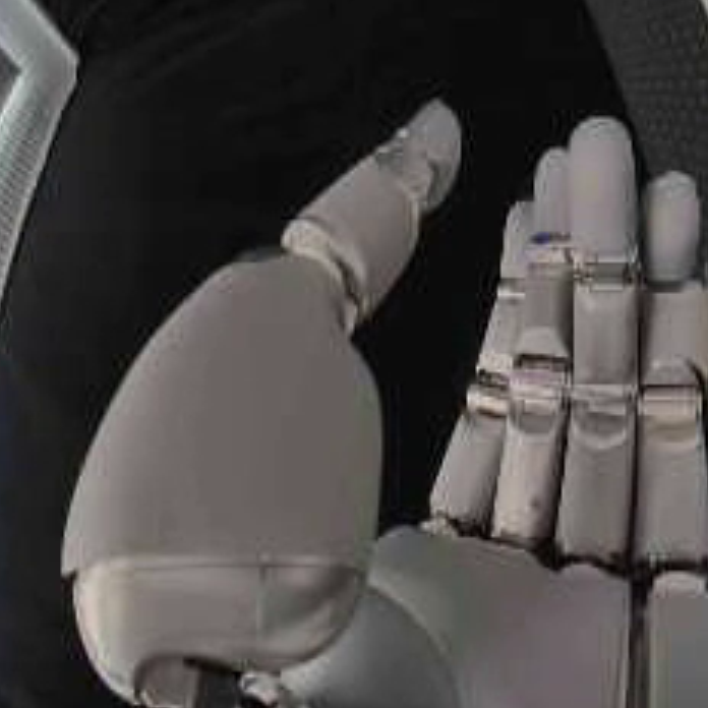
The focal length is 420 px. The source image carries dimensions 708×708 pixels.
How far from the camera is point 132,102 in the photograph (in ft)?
3.94

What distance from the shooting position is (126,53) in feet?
4.12

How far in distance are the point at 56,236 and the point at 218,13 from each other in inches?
32.65

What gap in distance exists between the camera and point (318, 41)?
100.8cm

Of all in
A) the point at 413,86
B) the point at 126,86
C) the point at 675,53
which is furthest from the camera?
the point at 126,86

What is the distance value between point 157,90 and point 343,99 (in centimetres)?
69.6

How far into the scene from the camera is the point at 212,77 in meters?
1.11

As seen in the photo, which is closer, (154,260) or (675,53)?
(675,53)

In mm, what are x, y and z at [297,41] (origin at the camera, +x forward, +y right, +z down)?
(1031, -180, -709)

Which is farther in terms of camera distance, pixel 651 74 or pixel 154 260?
pixel 154 260

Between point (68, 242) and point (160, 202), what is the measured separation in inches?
16.57

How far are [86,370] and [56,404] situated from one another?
0.17 meters

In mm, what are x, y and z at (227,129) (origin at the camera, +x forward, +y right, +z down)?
(1061, -369, -495)

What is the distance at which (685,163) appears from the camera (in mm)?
198

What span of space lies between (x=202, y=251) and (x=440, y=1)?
828 millimetres

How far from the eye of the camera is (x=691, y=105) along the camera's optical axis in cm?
17.5

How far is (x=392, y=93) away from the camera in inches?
36.10

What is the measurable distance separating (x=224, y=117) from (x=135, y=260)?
1.369ft

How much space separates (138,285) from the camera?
1078 millimetres

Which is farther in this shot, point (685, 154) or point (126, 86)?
point (126, 86)

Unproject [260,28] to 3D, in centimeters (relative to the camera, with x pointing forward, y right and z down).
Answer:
(108.1, -30.7, -78.3)

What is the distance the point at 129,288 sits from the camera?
108.8cm

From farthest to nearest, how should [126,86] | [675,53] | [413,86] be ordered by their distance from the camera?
1. [126,86]
2. [413,86]
3. [675,53]
